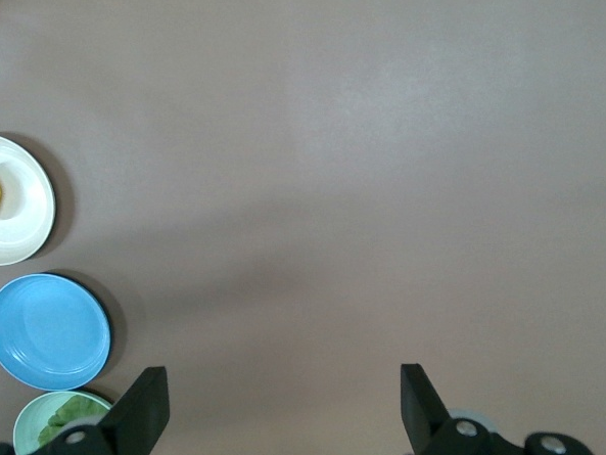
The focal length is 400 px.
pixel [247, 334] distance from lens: 639 millimetres
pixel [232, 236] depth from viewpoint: 611 millimetres
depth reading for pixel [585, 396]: 622 millimetres
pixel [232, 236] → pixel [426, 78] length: 366 millimetres
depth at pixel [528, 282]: 595 millimetres
